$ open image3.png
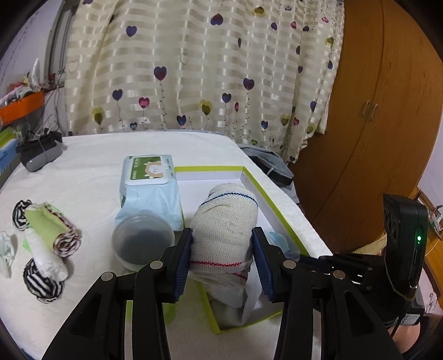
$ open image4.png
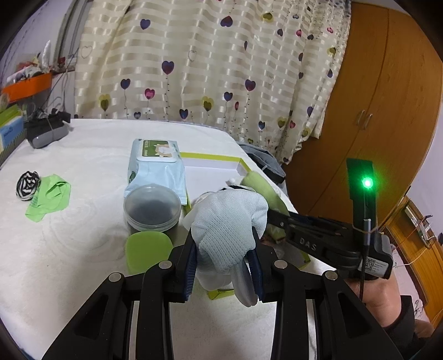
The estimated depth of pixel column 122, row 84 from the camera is 19.9 inches.
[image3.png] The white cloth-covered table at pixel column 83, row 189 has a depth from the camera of 10.2 inches.
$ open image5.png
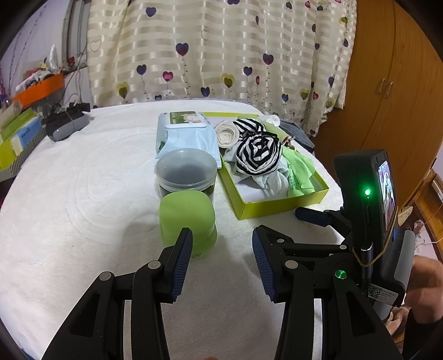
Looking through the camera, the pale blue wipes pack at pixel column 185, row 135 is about 9.0 inches away.
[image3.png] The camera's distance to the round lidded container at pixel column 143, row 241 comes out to 6.3 inches.
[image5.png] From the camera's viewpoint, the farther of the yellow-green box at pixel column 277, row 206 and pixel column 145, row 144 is pixel column 145, row 144.
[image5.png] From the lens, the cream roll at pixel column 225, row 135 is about 10.1 inches away.
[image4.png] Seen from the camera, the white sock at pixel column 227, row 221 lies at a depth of 3.7 inches.
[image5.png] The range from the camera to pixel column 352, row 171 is 3.2 inches.
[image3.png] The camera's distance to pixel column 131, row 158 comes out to 10.5 inches.
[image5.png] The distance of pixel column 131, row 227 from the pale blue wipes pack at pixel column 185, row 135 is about 5.6 inches.
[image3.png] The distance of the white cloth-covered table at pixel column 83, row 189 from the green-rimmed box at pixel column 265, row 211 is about 14.2 inches.
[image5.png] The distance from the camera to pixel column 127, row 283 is 2.6 inches.
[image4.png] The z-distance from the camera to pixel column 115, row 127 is 16.9 inches.
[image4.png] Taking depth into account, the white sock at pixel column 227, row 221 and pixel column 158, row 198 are 5.3 inches apart.
